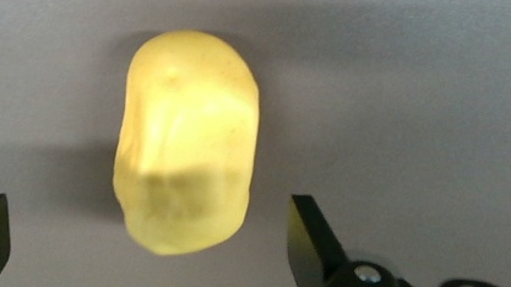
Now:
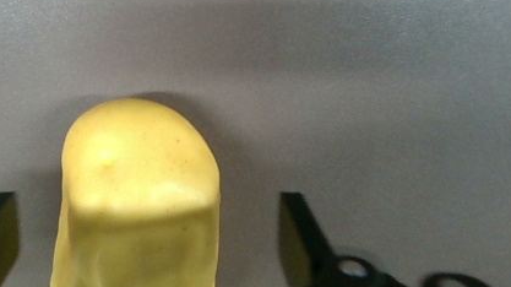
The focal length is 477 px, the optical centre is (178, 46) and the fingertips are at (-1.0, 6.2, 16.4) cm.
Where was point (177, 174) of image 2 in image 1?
[228, 87]
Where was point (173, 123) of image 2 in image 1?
[226, 49]
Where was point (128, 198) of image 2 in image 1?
[188, 103]
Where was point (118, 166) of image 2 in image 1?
[181, 79]
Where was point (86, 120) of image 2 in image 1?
[152, 44]
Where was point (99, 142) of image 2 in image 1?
[166, 61]
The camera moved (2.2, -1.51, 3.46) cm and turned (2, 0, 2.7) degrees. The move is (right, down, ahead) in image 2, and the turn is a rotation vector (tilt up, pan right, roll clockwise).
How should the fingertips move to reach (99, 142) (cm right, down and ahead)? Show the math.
Same point in image 1: (166, 61)
Lens distortion: small
With the camera's turn undone = (166, 61) rotated by (-2, 0, -2.7) degrees = (167, 78)
Disparity in x = 167 - 99 = 68 px
Pixels from centre = 167 - 178 = -11 px
Depth = (focal length · move right - pixels from centre · move ahead) / disparity = (477 · 2.2 - (-11) · 3.46) / 68 = (1049.4 - (-38.06)) / 68 = 1087.46 / 68 = 16.0 cm
Right of the camera = (x - centre x) · depth / focal length = (99 - 178) · 16.0 / 477 = -2.6 cm
Down from the camera = (y - centre y) · depth / focal length = (142 - 46) · 16.0 / 477 = 3.2 cm
Offset = (right, down, depth) - fingertips = (-2.6, 3.2, 16.0) - (-1.0, 6.2, 16.4) = (-1.6, -3.0, -0.4) cm
Between the fingers? no
